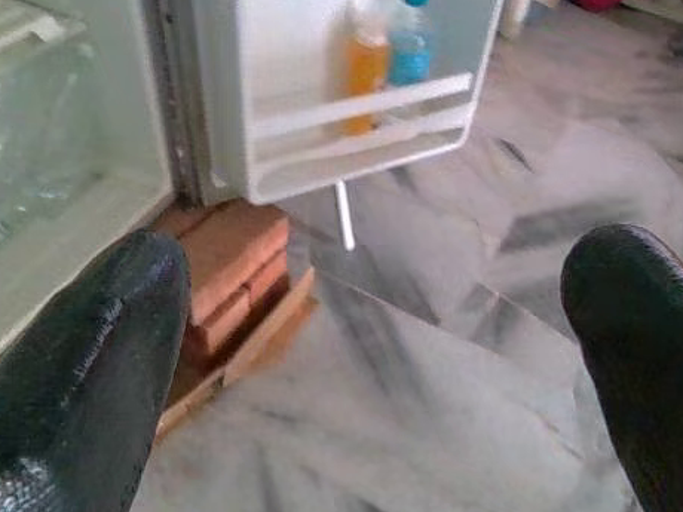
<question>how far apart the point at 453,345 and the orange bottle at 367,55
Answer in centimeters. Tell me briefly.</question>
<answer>48.4 cm or so.</answer>
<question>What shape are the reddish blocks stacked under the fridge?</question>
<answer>Rectangular blocks</answer>
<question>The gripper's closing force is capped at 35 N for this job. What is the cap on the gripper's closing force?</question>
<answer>35 N</answer>
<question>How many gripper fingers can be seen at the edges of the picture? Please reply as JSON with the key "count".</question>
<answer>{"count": 2}</answer>
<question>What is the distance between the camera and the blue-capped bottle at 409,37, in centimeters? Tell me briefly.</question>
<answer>About 71.9 cm from the camera.</answer>
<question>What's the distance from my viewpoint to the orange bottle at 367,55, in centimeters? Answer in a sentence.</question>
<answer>I'd say 72.9 cm.</answer>
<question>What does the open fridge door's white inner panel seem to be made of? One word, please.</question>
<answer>Plastic</answer>
